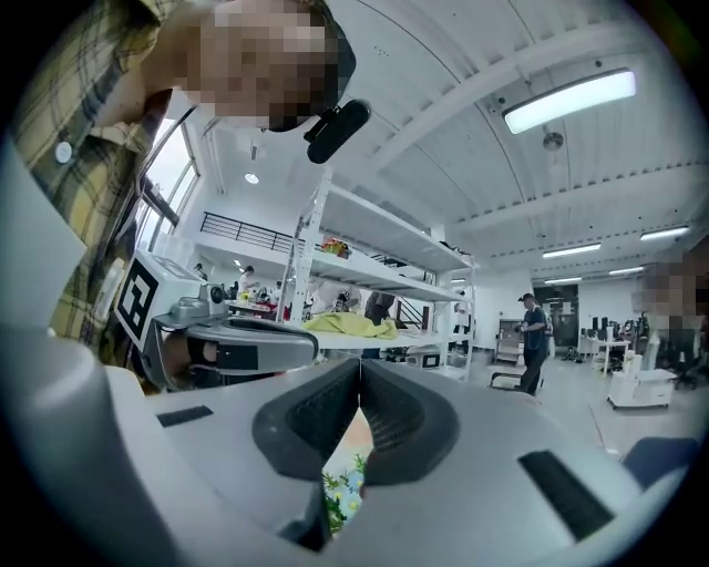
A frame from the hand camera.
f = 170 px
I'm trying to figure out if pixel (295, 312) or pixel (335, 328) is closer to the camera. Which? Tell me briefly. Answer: Going with pixel (295, 312).
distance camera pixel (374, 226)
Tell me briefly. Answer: Depth: 134 cm.
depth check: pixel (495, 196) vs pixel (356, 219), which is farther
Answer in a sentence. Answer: Pixel (495, 196) is further away.
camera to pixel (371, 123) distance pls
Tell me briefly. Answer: Roughly 130 cm from the viewpoint.
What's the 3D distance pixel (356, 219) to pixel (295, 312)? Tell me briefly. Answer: approx 86 cm
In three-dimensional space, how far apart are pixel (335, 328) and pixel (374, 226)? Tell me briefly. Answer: 85 cm
